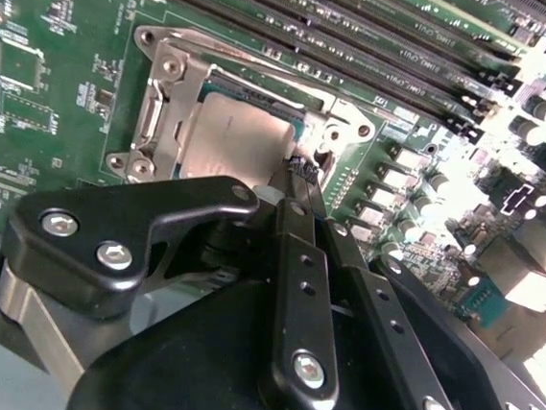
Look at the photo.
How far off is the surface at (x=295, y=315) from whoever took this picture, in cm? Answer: 7.4 centimeters
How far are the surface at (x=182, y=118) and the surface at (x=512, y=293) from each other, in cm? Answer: 16.5 centimeters
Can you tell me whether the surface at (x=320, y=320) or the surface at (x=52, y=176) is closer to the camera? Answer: the surface at (x=320, y=320)
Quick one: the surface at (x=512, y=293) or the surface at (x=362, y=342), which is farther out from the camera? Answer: the surface at (x=512, y=293)
